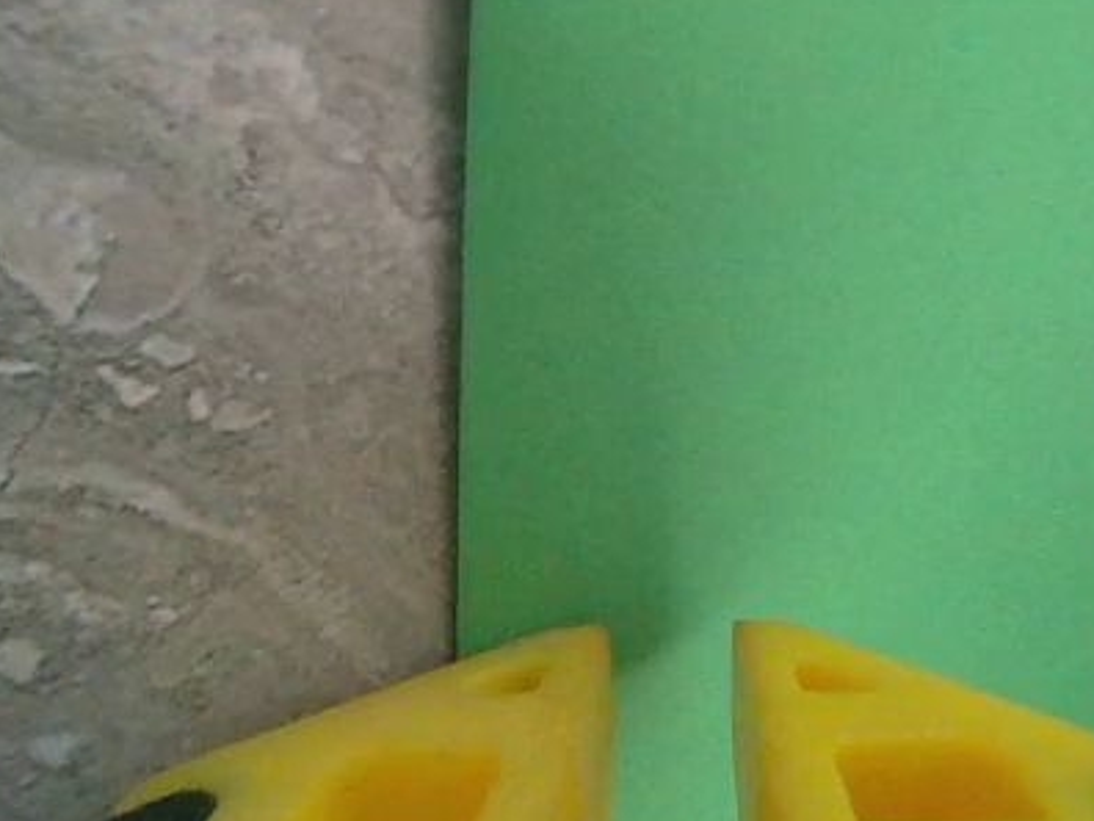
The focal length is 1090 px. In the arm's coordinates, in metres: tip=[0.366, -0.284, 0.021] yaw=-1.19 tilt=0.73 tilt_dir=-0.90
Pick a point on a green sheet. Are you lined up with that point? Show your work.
Green sheet: at (808, 136)
Going straight down, the gripper lands at: (635, 664)
Offset right in the image ≈ 0.018 m
Offset up in the image ≈ 0.045 m
Image right, in the arm's axes = (cos(yaw), sin(yaw)) = (cos(-1.19), sin(-1.19)) = (0.372, -0.928)
Image up, in the arm's axes = (-sin(yaw), cos(yaw)) = (0.928, 0.372)
Move = offset right × image right + offset up × image up = 0.018 × (0.372, -0.928) + 0.045 × (0.928, 0.372) = (0.048, 0.000) m
New position = tip + move = (0.366, -0.284) + (0.048, 0.000) = (0.414, -0.284) m
Distance to move = √(0.048² + 0.000²) = 0.048 m
Lined up (within 0.02 m)? 0.048 ≥ 0.02, so no
